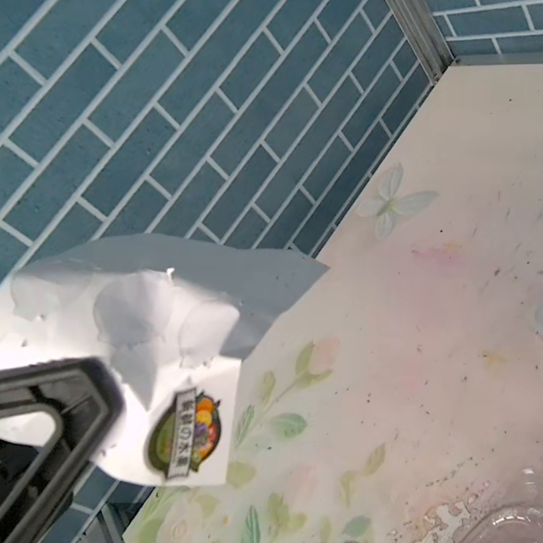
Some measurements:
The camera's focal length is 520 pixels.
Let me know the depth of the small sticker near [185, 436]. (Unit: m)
0.121
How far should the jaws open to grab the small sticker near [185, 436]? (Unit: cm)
1.4
